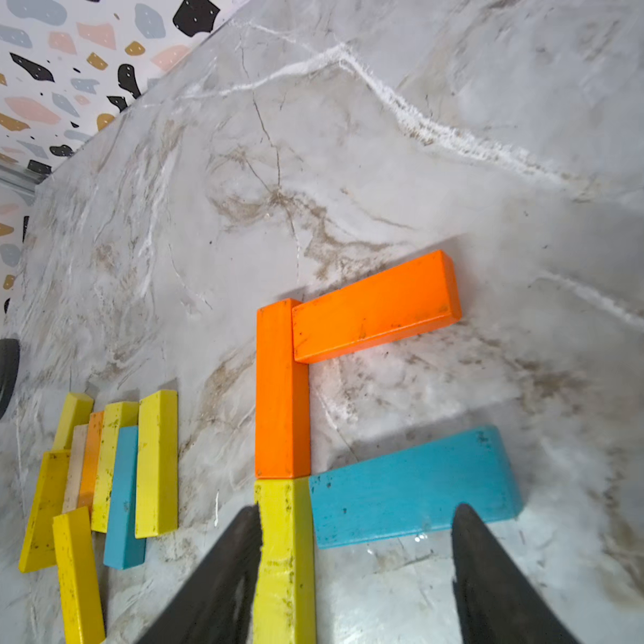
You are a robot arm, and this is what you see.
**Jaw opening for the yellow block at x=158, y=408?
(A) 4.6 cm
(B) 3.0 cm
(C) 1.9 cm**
(B) 3.0 cm

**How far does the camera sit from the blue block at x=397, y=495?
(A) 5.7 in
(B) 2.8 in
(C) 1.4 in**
(A) 5.7 in

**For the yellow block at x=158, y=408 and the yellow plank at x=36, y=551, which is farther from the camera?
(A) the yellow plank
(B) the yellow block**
(A) the yellow plank

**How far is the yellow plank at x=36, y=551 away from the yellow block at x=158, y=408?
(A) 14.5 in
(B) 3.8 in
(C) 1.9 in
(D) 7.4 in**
(D) 7.4 in

